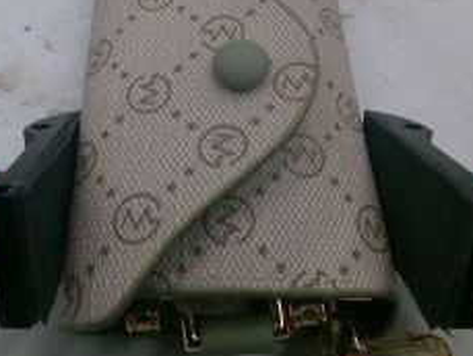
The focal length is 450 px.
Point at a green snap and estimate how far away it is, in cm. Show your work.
Pixel: (240, 61)
Edge pixels: (213, 66), (269, 66)
Size in pixels = 269 - 213 = 56 px
Physical size: about 1.0 cm
Distance = focal length * physical size / size in pixels = 450 * 1.0 / 56 = 8.0 cm
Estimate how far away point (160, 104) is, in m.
0.085
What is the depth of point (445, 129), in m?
0.115
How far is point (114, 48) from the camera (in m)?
0.094
